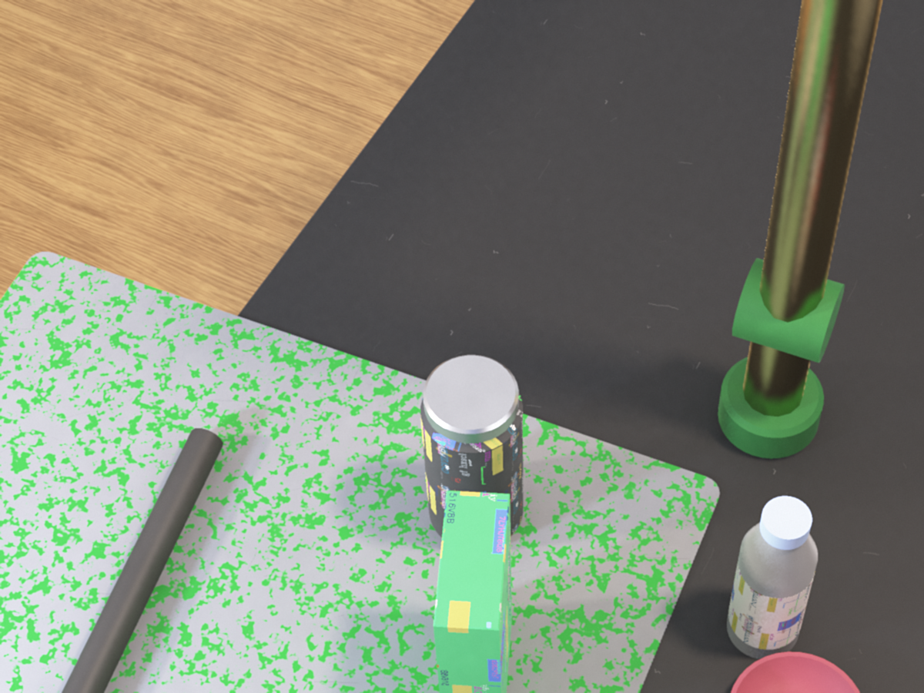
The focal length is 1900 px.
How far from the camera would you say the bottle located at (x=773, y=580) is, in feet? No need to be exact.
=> 4 feet, roughly.
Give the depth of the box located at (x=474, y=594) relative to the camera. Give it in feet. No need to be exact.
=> The box located at (x=474, y=594) sits about 4 feet away.
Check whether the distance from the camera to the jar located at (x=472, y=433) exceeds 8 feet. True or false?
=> false
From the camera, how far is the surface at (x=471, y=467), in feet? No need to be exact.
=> Estimated at 4 feet.
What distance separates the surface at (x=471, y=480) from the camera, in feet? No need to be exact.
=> It's roughly 4 feet from the lens.
